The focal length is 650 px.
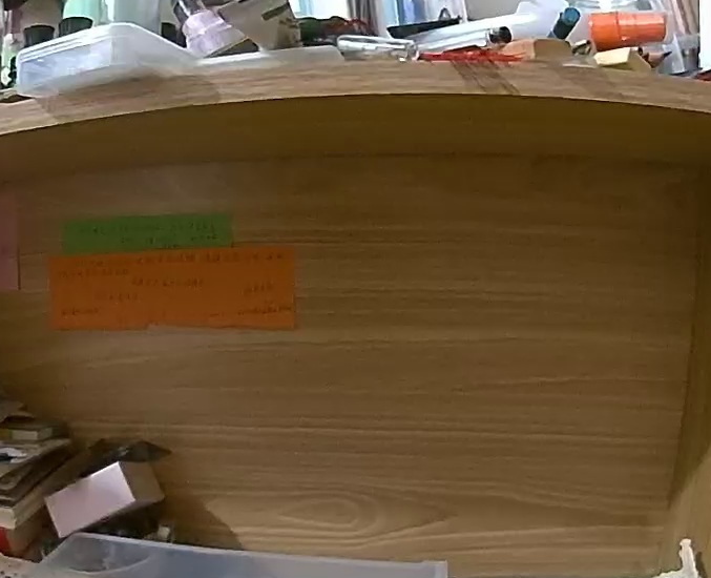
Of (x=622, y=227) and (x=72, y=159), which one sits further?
(x=622, y=227)

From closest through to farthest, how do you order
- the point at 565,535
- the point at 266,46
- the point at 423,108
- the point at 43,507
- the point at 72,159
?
1. the point at 266,46
2. the point at 423,108
3. the point at 72,159
4. the point at 43,507
5. the point at 565,535

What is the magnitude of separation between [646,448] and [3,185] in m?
0.581

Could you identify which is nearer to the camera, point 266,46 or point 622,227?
point 266,46

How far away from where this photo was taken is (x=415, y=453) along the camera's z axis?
499 mm

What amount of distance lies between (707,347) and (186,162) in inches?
16.28

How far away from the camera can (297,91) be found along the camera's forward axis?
26.7 cm

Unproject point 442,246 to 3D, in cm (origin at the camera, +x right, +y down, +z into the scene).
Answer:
(6.5, -3.3, 48.5)

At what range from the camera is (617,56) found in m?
0.272

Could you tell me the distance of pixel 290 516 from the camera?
508 millimetres

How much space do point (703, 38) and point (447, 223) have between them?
232 millimetres

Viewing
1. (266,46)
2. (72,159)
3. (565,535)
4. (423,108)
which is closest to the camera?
(266,46)

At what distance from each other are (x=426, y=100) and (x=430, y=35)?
7.4 centimetres

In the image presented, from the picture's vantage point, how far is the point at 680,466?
473 millimetres

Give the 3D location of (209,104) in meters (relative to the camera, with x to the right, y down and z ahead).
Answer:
(-0.061, -0.081, 0.269)

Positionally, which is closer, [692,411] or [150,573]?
[150,573]

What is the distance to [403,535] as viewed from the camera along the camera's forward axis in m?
0.504

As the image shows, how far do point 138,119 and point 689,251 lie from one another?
0.407m

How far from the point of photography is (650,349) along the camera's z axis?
479 millimetres

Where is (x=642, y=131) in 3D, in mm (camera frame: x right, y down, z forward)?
(155, -92, 327)

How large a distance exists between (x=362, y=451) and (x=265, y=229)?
189 mm

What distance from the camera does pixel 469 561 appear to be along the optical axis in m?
0.503

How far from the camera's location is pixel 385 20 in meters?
0.437
